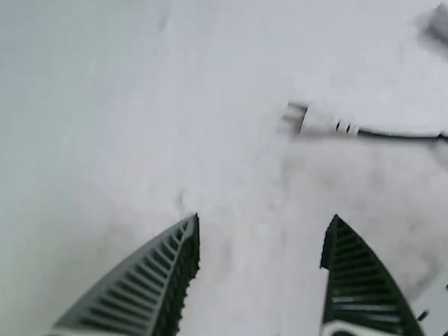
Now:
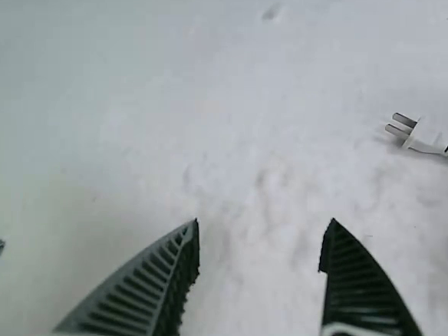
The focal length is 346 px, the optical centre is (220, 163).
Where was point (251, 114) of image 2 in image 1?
[162, 134]
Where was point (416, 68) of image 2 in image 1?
[303, 55]
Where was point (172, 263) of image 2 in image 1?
on the gripper
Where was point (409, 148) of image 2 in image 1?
[306, 133]
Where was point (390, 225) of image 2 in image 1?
[300, 208]
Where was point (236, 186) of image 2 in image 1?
[160, 207]
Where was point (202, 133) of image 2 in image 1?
[119, 163]
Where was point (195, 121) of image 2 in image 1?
[110, 153]
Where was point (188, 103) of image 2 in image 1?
[100, 137]
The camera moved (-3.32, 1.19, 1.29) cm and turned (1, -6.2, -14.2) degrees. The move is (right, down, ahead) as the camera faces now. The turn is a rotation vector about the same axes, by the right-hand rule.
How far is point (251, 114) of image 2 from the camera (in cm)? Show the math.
In image 1: (162, 134)
Lens distortion: small
Without the rotation = (162, 134) rotated by (-1, 6.2, 14.2) degrees = (208, 132)
Parallax in x = 208 − 251 = -43 px
Pixels from centre = 208 − 220 = -12 px
Depth = (focal length × move right − pixels from centre × move ahead) / parallax = (346 × (-3.32) − (-12) × 1.29) / (-43) = (-1148.72 − (-15.48)) / (-43) = -1133.24 / (-43) = 26.4 cm
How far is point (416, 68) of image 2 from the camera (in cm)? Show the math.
In image 1: (303, 55)
Lens distortion: small
Without the rotation = (303, 55) rotated by (-1, 6.2, 14.2) degrees = (367, 87)
Parallax in x = 367 − 416 = -49 px
Pixels from centre = 367 − 220 = 147 px
Depth = (focal length × move right − pixels from centre × move ahead) / parallax = (346 × (-3.32) − 147 × 1.29) / (-49) = (-1148.72 − 189.63) / (-49) = -1338.35 / (-49) = 27.3 cm
